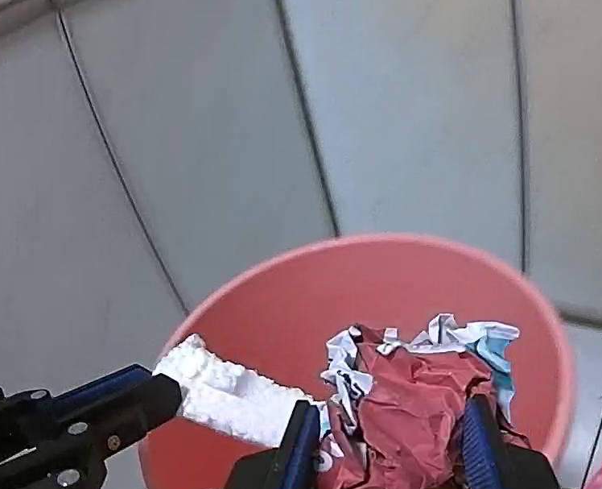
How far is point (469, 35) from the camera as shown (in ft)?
1.98

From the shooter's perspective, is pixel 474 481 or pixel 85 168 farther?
pixel 85 168

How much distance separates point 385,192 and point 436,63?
0.887ft

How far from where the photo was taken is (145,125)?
24.53 inches

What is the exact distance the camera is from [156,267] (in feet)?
2.23

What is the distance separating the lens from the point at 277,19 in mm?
767

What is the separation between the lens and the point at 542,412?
7.90 inches

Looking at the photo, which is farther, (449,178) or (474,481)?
(449,178)

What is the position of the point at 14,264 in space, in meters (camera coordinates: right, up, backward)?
(-0.337, -0.016, -0.508)

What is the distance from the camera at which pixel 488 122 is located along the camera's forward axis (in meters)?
0.66

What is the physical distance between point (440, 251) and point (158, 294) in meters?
0.49

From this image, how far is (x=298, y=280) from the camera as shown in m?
0.33

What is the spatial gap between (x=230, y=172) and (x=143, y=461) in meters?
0.58

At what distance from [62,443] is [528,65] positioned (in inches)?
25.53

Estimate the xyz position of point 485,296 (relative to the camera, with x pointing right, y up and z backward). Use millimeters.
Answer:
(106, -29, -272)

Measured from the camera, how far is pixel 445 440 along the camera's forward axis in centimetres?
11.3

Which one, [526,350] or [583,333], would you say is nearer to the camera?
[526,350]
